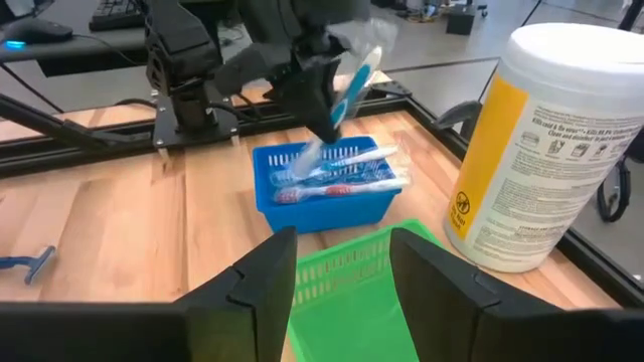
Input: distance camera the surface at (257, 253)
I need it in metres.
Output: 0.081
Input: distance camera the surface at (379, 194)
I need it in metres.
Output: 0.340
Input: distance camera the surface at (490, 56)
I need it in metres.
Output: 3.123
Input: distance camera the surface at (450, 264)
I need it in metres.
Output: 0.076
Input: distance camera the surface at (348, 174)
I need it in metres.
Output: 0.380
